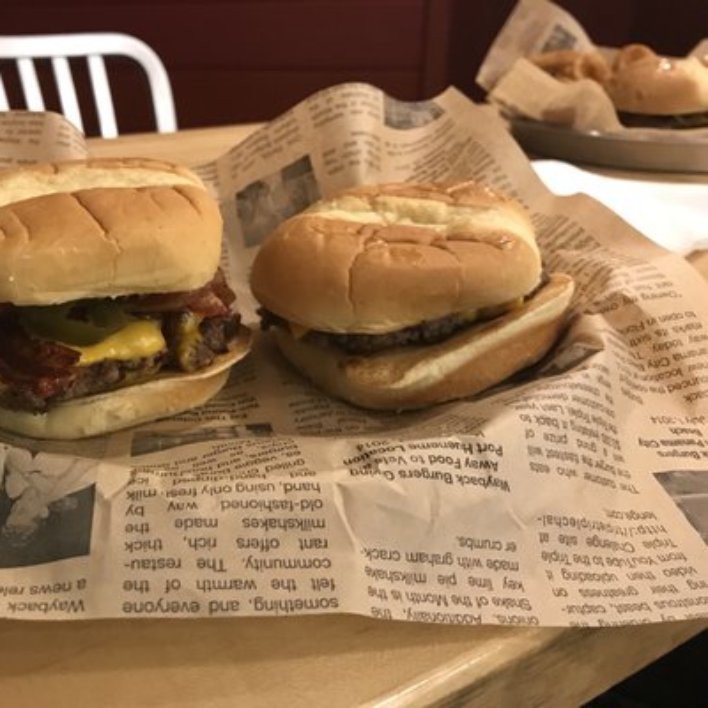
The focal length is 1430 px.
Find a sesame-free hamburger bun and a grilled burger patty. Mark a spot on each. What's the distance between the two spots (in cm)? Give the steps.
Sesame-free hamburger bun: pixel (409, 292), depth ≈ 47.6 cm
Grilled burger patty: pixel (64, 367), depth ≈ 47.0 cm
Gap in the image plane ≈ 11.7 cm
Depth gap = 47.6 - 47.0 = 0.6 cm
Straight-line distance = sqrt(gap in the image plane^2 + depth gap^2) = sqrt(11.7^2 + 0.6^2) = 11.7 cm
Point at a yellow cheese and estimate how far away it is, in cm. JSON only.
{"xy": [89, 354], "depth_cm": 47.5}
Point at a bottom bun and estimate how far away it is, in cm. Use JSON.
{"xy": [103, 402], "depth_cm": 47.3}
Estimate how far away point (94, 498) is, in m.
0.403
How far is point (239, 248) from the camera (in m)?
0.596
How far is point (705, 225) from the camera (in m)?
0.584
